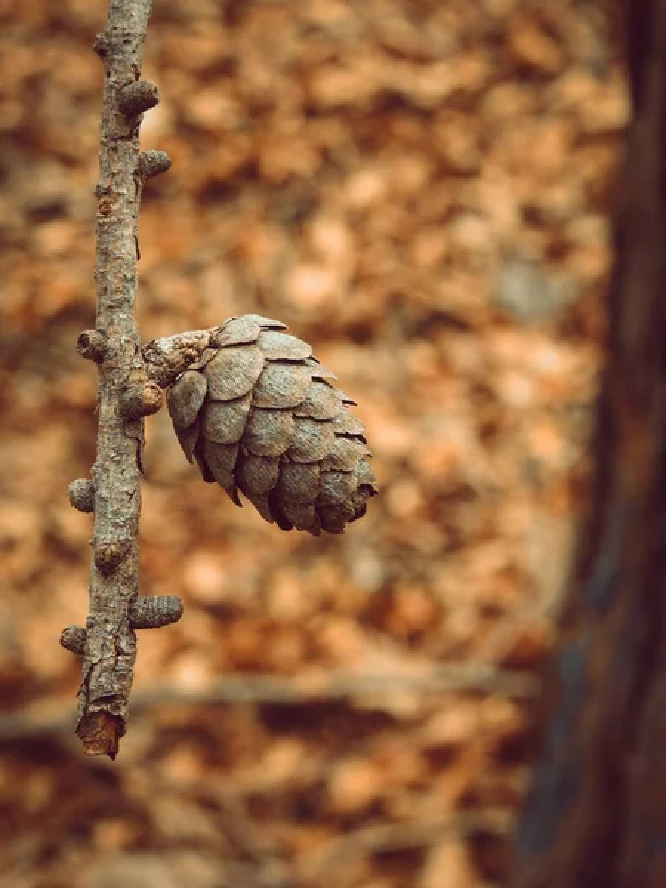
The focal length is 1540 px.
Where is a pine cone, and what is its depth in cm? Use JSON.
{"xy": [273, 426], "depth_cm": 19.2}
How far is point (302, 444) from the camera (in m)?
0.191
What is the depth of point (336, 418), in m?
0.194
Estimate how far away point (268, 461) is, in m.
0.192
